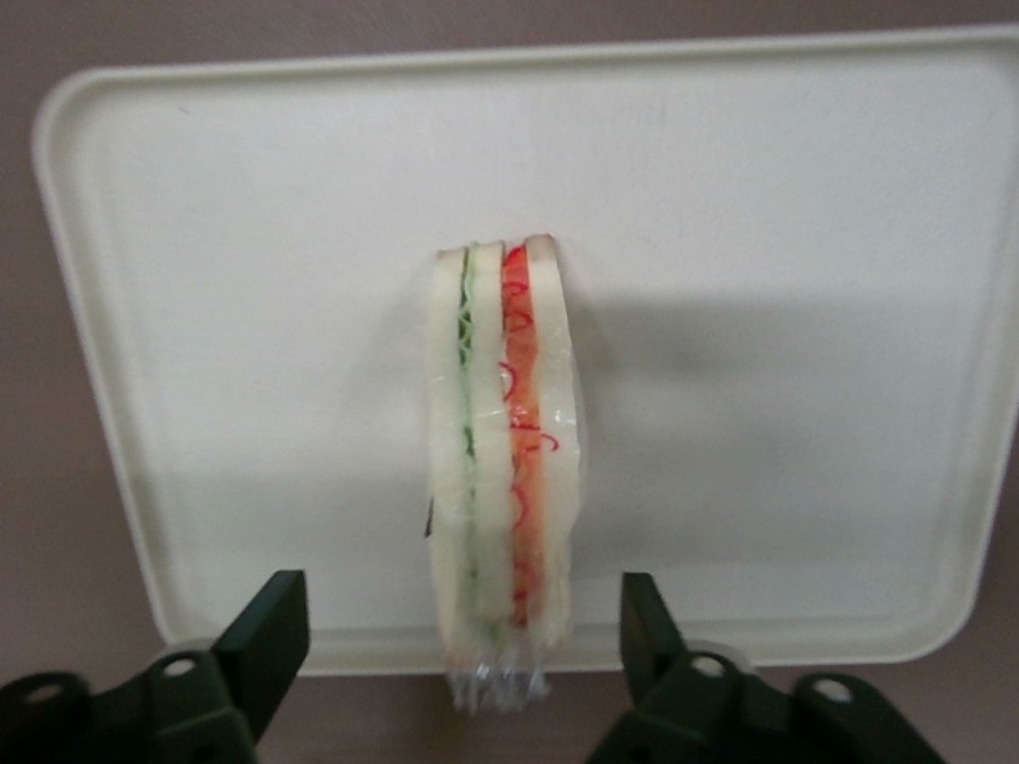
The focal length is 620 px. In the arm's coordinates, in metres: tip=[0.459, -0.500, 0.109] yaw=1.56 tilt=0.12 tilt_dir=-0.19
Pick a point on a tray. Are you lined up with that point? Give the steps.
Tray: at (765, 319)
Going straight down, the gripper lands at: (472, 559)
Error right in the picture ≈ 0.112 m
Error up in the picture ≈ 0.052 m
Picture right, in the arm's axes = (cos(yaw), sin(yaw)) = (cos(1.56), sin(1.56)) = (0.011, 1.000)
Picture up, in the arm's axes = (-sin(yaw), cos(yaw)) = (-1.000, 0.011)
Move = error right × picture right + error up × picture up = 0.112 × (0.011, 1.000) + 0.052 × (-1.000, 0.011) = (-0.051, 0.113) m
Target = tip + move = (0.459, -0.500) + (-0.051, 0.113) = (0.408, -0.387) m
Distance to move = √((-0.051)² + 0.113²) = 0.124 m
Lined up (within 0.02 m)? 0.124 ≥ 0.02, so no
